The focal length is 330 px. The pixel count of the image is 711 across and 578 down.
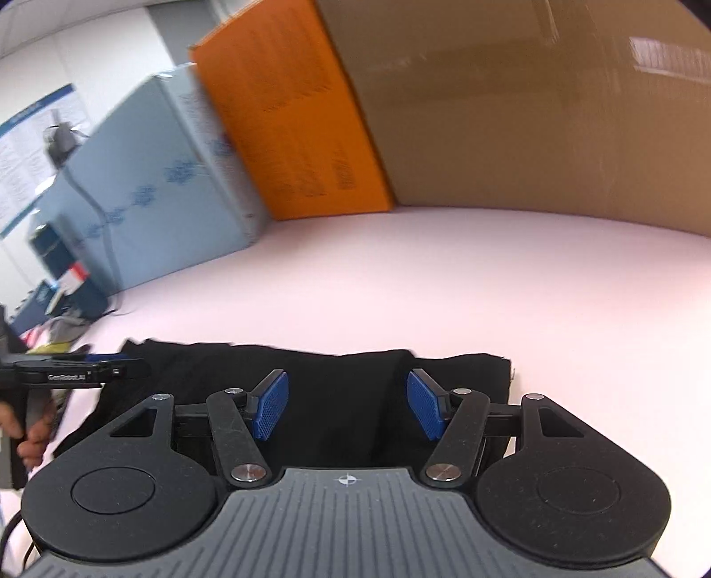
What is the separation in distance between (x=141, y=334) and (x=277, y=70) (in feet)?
1.287

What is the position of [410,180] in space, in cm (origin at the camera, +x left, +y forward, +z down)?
(-7.3, 33.6, -12.7)

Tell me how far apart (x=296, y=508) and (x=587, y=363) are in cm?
19.9

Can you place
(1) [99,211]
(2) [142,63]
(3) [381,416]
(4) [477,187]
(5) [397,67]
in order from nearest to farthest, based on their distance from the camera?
1. (3) [381,416]
2. (5) [397,67]
3. (4) [477,187]
4. (1) [99,211]
5. (2) [142,63]

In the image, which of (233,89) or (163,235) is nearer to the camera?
(233,89)

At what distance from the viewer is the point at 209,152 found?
377 millimetres

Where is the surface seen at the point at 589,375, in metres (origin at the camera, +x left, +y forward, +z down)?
(-0.151, 0.157, 0.047)

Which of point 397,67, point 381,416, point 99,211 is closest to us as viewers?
point 381,416

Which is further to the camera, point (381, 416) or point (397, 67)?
point (397, 67)

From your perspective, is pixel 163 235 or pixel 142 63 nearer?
pixel 163 235

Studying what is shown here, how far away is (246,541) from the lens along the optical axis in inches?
1.54

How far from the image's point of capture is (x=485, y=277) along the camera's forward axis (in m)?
0.252

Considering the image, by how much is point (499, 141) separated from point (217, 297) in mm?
357

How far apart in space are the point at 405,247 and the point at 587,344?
19.4 centimetres

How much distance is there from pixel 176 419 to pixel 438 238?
0.287 metres

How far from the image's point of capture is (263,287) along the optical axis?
1.210 ft

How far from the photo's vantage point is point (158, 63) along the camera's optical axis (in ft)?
7.595

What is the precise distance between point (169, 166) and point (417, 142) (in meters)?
0.321

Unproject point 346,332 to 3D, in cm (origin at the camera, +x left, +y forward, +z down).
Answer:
(-0.4, 26.5, 2.7)

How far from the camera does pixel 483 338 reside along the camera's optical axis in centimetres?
21.2

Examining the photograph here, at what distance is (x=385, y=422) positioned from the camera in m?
0.184

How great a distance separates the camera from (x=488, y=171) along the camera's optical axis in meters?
0.279

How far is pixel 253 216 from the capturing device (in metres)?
0.456
